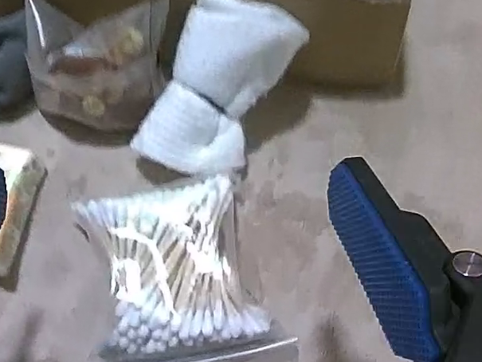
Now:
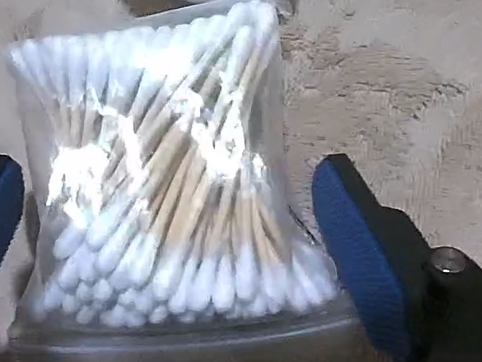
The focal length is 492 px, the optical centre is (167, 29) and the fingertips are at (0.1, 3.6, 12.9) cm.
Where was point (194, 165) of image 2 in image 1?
[189, 264]
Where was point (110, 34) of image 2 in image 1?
[138, 196]
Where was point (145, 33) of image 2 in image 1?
[158, 195]
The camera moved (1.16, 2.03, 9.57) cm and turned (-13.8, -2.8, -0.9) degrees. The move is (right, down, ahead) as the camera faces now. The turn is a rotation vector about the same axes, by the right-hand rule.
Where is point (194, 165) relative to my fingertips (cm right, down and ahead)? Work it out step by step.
Same point in image 1: (189, 264)
Lens distortion: too large to triangulate
Estimated depth: about 9.8 cm
Right of the camera = (x - centre x) * depth / focal length = (194 - 167) * 9.8 / 492 = 0.5 cm
Down from the camera = (y - centre y) * depth / focal length = (165 - 29) * 9.8 / 492 = 2.7 cm
From the fingertips = (right, down, depth) - fingertips = (0.5, 2.7, 9.8) - (0.1, 3.6, 12.9) = (0.4, -0.9, -3.1) cm
If I closed now, would that point be between the fingertips? maybe
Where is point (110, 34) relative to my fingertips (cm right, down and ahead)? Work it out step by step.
Same point in image 1: (138, 196)
Lens distortion: small
Corrected for the turn = (138, 196) rotated by (13.8, 2.8, 0.9) degrees = (161, 71)
Shift in x = 161 - 110 = 51 px
Pixels from centre = 161 - 167 = -6 px
Depth = (focal length * move right - pixels from centre * move ahead) / shift = (492 * 1.16 - (-6) * 9.57) / 51 = (570.72 - (-57.42)) / 51 = 628.14 / 51 = 12.3 cm
Right of the camera = (x - centre x) * depth / focal length = (110 - 167) * 12.3 / 492 = -1.4 cm
Down from the camera = (y - centre y) * depth / focal length = (34 - 29) * 12.3 / 492 = 0.1 cm
From the fingertips = (right, down, depth) - fingertips = (-1.4, 0.1, 12.3) - (0.1, 3.6, 12.9) = (-1.5, -3.5, -0.6) cm
If I closed now, would that point be between the fingertips? no
